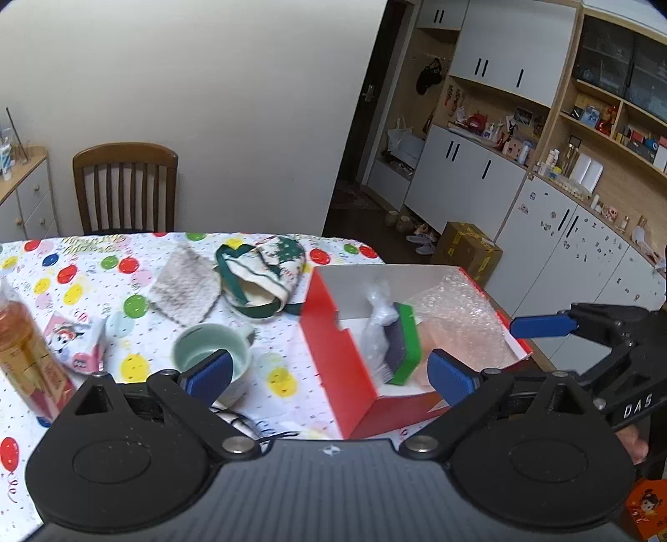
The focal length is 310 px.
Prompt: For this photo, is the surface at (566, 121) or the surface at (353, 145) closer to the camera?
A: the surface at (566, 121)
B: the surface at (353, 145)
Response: A

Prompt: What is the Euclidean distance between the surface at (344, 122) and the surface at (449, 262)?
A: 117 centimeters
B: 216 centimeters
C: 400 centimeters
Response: A

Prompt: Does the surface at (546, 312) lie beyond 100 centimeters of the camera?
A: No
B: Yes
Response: B

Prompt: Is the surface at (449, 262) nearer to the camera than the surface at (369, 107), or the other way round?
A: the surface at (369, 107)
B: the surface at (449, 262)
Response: B

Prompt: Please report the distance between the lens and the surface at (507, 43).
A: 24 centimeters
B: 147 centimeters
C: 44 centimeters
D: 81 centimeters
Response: B

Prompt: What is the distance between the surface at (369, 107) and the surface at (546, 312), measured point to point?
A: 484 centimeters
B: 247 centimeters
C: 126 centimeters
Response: B

